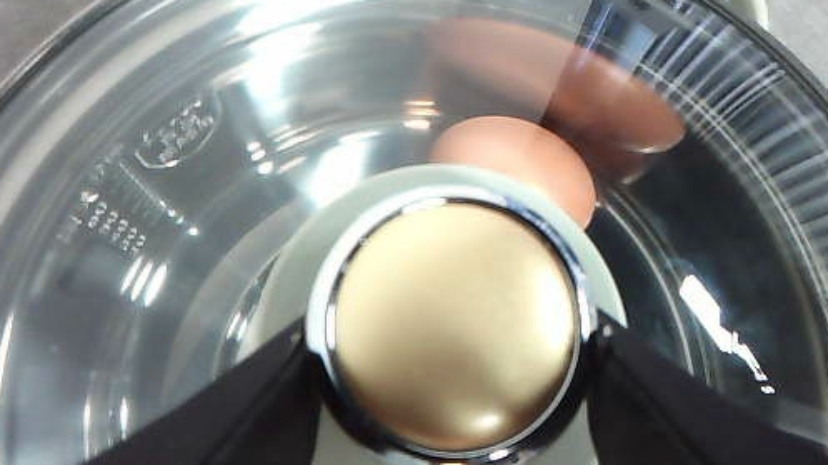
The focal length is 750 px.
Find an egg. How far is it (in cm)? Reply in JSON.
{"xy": [512, 147], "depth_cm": 23.9}
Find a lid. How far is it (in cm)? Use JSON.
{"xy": [100, 235], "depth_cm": 20.2}
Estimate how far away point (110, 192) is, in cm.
20.1
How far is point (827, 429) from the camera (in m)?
0.198
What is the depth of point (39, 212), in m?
0.185
